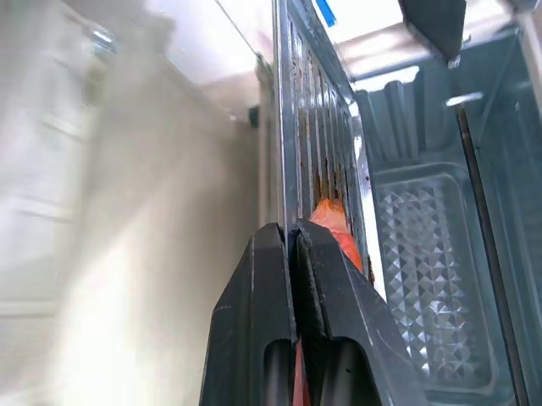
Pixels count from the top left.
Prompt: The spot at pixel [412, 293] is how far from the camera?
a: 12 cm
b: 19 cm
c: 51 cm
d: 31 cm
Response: d: 31 cm

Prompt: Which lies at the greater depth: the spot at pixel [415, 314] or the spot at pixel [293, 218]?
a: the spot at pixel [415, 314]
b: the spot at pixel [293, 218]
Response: a: the spot at pixel [415, 314]

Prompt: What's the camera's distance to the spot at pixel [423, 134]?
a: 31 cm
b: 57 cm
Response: a: 31 cm

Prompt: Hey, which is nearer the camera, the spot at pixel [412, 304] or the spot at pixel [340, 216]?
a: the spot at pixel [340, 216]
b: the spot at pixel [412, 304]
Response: a: the spot at pixel [340, 216]

